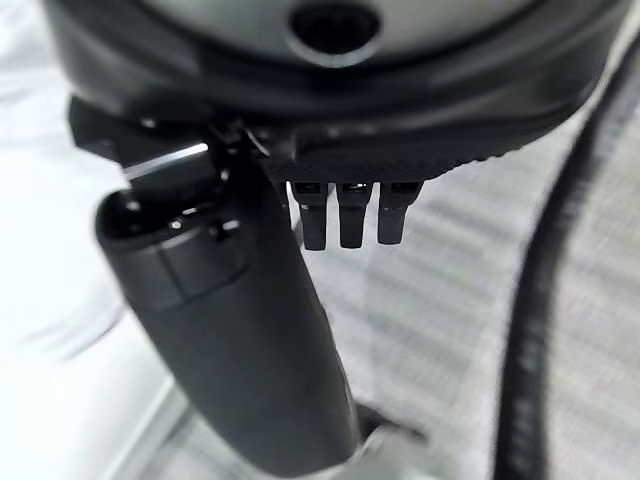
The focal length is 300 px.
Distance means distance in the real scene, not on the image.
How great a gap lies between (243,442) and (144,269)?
0.238 ft

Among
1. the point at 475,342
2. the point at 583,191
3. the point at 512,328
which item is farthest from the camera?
the point at 475,342

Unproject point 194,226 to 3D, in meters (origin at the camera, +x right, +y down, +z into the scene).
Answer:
(-0.026, -0.005, 0.062)

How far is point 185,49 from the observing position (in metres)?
0.052

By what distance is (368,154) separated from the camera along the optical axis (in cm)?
7.6

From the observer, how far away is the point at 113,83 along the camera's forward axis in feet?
0.180

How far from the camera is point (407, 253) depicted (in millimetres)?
618

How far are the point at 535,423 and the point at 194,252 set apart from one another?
0.274 feet

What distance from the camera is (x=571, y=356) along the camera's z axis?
20.98 inches

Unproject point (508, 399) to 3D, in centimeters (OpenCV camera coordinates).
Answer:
(4.4, 3.5, 7.0)

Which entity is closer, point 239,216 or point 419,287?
point 239,216

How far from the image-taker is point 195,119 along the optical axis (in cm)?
6.0

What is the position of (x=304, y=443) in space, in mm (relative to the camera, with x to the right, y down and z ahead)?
(-5, 70, 109)

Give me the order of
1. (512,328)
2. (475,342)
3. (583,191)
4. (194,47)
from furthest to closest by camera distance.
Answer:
(475,342), (583,191), (512,328), (194,47)

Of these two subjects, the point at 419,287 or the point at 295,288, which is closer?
the point at 295,288

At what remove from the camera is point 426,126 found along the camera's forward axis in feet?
0.209

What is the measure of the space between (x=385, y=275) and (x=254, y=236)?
569mm

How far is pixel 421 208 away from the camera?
63.5 centimetres

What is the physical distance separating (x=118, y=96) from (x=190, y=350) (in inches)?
2.32

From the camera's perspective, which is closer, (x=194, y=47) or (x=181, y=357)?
(x=194, y=47)

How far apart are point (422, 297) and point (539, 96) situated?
0.570m

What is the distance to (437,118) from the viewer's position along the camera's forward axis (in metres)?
0.062

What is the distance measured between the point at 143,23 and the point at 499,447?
0.354 ft
